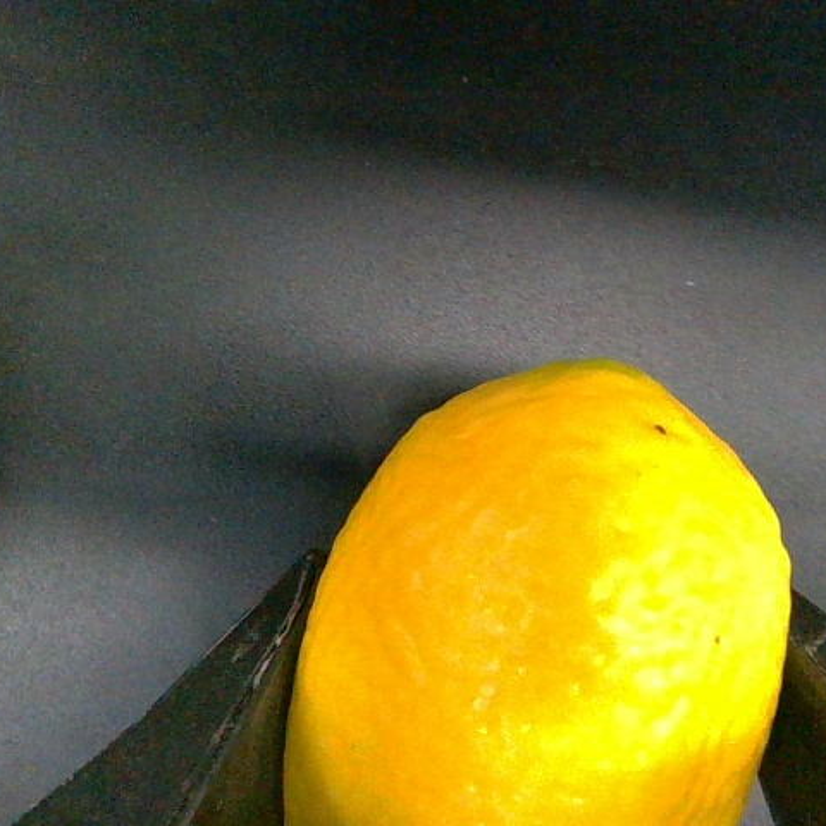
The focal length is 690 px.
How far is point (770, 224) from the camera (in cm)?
11.4
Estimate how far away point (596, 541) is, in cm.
6.4
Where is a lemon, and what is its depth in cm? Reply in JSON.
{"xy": [536, 620], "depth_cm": 6.2}
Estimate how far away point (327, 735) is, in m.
0.068
